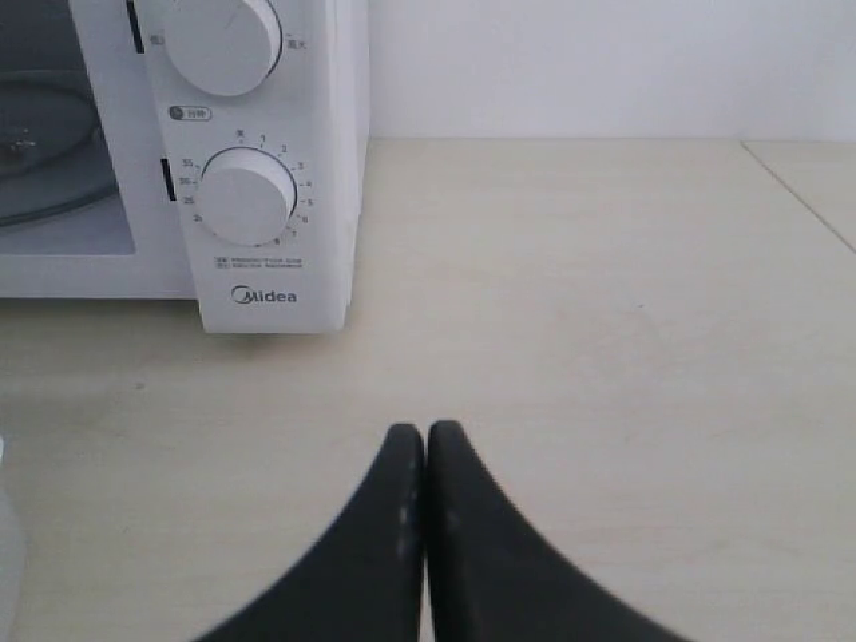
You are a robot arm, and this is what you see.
> how far do the fingers have to go forward to get to the knobs
Measure in millimetres. Roughly is fine. Don't use digits.
Two hundred twelve millimetres
> Left of the end effector or right of it, where's the knobs?
Left
